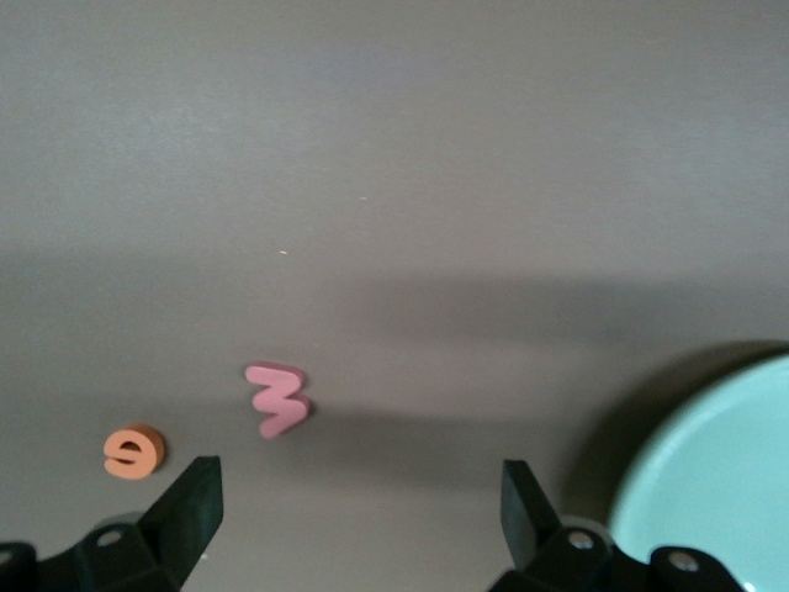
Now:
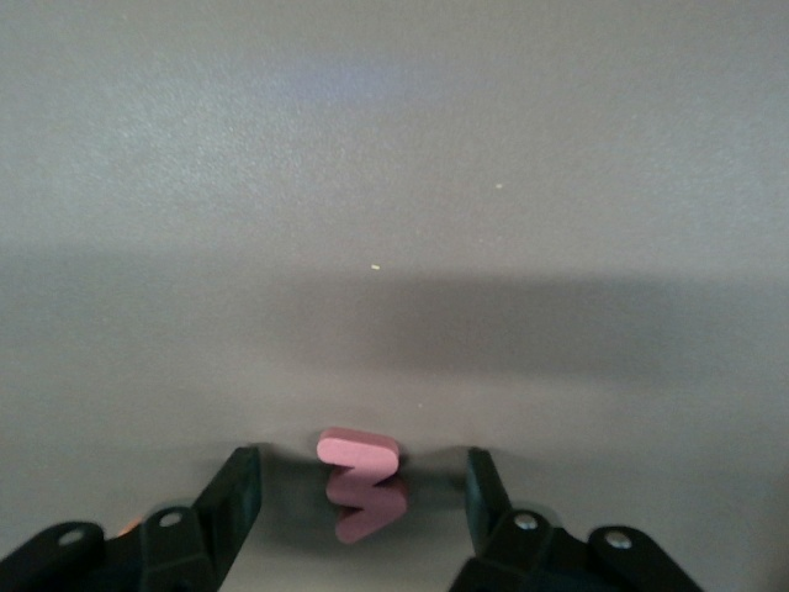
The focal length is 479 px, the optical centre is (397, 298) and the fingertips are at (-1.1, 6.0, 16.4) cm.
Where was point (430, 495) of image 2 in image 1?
[325, 405]
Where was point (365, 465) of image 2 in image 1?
[279, 384]
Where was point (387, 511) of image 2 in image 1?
[294, 414]
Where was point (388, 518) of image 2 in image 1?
[295, 419]
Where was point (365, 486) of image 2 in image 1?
[279, 399]
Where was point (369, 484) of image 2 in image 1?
[281, 397]
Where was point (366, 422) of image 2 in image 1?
[280, 357]
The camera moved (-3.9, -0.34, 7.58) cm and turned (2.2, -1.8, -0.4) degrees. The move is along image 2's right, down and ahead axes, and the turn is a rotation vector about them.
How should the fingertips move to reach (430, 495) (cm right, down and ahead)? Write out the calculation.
Same point in image 1: (325, 405)
Lens distortion: small
Without the rotation = (325, 405) rotated by (-2.2, 1.8, 0.4) degrees = (339, 424)
Disparity in x = 339 − 430 = -91 px
Pixels from centre = 339 − 397 = -58 px
Depth = (focal length × move right − pixels from centre × move ahead) ÷ disparity = (479 × (-3.9) − (-58) × 7.58) ÷ (-91) = (-1868.1 − (-439.64)) ÷ (-91) = -1428.46 ÷ (-91) = 15.7 cm
Right of the camera = (x − centre x) × depth ÷ focal length = (430 − 397) × 15.7 ÷ 479 = 1.1 cm
Down from the camera = (y − centre y) × depth ÷ focal length = (495 − 298) × 15.7 ÷ 479 = 6.5 cm
Offset = (right, down, depth) − fingertips = (1.1, 6.5, 15.7) − (-1.1, 6.0, 16.4) = (2.2, 0.5, -0.7) cm
Would closing now pinch that exact spot? maybe
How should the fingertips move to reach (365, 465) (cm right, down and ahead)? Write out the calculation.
Same point in image 1: (279, 384)
Lens distortion: small
Without the rotation = (279, 384) rotated by (-2.2, 1.8, 0.4) degrees = (293, 402)
Disparity in x = 293 − 365 = -72 px
Pixels from centre = 293 − 397 = -104 px
Depth = (focal length × move right − pixels from centre × move ahead) ÷ disparity = (479 × (-3.9) − (-104) × 7.58) ÷ (-72) = (-1868.1 − (-788.32)) ÷ (-72) = -1079.78 ÷ (-72) = 15.0 cm
Right of the camera = (x − centre x) × depth ÷ focal length = (365 − 397) × 15.0 ÷ 479 = -1.0 cm
Down from the camera = (y − centre y) × depth ÷ focal length = (465 − 298) × 15.0 ÷ 479 = 5.2 cm
Offset = (right, down, depth) − fingertips = (-1.0, 5.2, 15.0) − (-1.1, 6.0, 16.4) = (0.1, -0.8, -1.4) cm
Would closing now pinch that exact spot? yes
